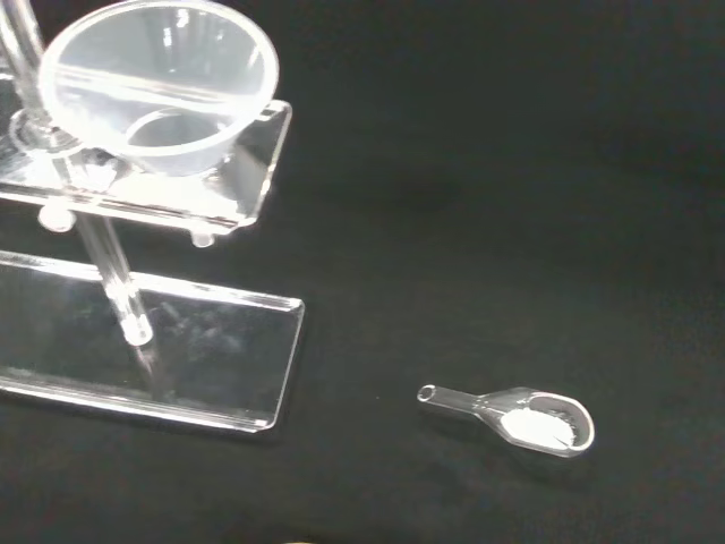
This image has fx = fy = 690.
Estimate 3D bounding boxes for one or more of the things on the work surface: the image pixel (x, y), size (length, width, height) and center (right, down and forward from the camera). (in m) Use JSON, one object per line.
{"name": "glass weighing scoop", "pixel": [548, 423], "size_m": [0.105, 0.031, 0.023], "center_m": [0.089, 0.087, 0.427]}

